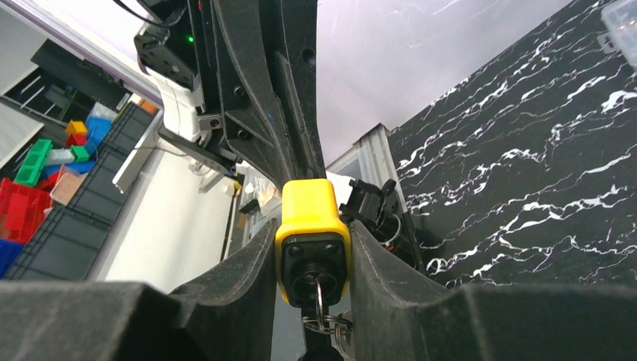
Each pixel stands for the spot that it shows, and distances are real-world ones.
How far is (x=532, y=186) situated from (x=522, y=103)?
17.4 cm

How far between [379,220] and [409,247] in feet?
0.246

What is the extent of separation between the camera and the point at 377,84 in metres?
0.764

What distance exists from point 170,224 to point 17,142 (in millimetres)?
1201

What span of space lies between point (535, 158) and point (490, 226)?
128 millimetres

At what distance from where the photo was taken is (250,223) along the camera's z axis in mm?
1103

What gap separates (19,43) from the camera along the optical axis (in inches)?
107.18

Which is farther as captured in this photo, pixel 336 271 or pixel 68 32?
pixel 68 32

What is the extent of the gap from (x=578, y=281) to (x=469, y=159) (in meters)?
0.266

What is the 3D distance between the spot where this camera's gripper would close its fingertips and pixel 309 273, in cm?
3.4

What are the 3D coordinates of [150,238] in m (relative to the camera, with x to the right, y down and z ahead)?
(-1.220, 0.397, 2.345)

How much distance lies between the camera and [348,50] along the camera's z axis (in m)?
0.705

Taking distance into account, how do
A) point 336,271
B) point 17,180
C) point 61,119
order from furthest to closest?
1. point 61,119
2. point 17,180
3. point 336,271

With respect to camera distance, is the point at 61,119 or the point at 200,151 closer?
the point at 200,151

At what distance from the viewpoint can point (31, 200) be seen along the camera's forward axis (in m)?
1.957

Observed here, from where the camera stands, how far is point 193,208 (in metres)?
2.791

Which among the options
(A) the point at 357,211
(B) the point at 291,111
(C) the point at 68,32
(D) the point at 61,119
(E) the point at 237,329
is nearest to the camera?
(E) the point at 237,329

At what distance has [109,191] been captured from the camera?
2.285 m

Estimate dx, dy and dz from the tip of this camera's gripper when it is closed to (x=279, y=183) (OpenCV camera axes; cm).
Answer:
(-1.5, -1.8, 4.0)

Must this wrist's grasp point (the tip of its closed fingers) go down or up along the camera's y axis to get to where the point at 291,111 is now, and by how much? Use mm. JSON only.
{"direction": "up", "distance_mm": 57}

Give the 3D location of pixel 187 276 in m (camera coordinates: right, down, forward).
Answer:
(-0.980, 0.688, 2.414)

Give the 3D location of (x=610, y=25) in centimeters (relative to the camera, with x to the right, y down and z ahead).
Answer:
(44.2, -23.9, 49.1)

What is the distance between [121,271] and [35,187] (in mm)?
758

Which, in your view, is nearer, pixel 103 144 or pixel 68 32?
pixel 68 32

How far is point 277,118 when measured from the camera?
0.173 metres

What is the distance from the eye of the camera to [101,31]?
0.646m

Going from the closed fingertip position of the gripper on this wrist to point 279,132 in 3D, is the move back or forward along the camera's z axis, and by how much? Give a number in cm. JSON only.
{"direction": "forward", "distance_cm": 2.3}
